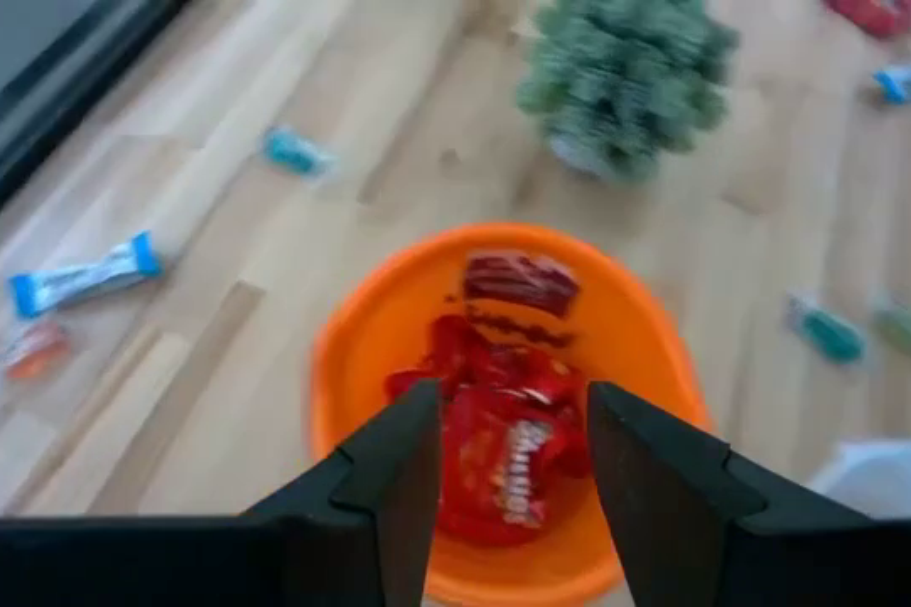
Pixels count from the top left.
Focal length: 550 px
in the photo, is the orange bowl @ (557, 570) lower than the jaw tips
yes

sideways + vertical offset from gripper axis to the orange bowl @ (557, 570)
2.7 centimetres right, then 12.3 centimetres down

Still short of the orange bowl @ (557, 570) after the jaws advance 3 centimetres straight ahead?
yes

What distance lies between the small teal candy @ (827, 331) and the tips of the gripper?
37.8 centimetres

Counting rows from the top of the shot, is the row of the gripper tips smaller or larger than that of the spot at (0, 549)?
smaller

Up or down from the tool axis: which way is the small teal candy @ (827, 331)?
down

